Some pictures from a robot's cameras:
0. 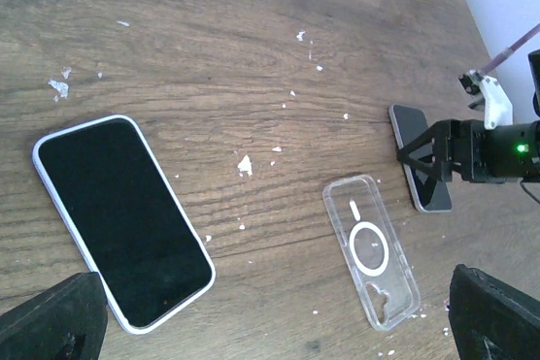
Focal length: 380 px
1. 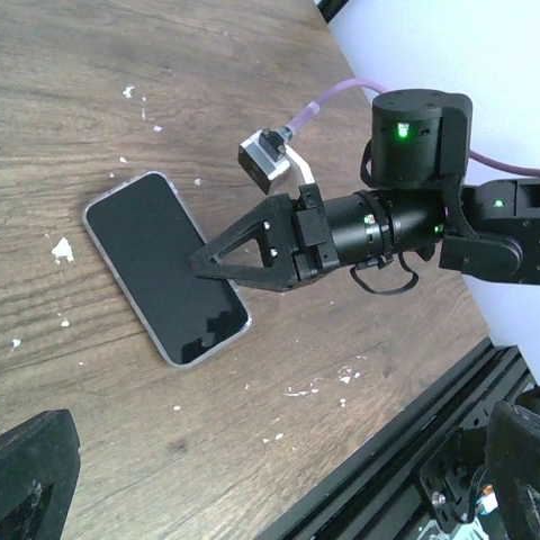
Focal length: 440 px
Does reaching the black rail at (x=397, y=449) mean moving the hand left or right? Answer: right
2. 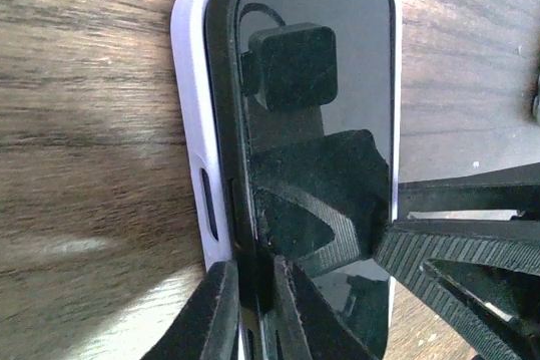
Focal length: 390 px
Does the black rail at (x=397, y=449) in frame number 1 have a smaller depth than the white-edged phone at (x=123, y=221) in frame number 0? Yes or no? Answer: no
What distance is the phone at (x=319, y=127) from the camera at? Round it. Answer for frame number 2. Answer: 4 inches
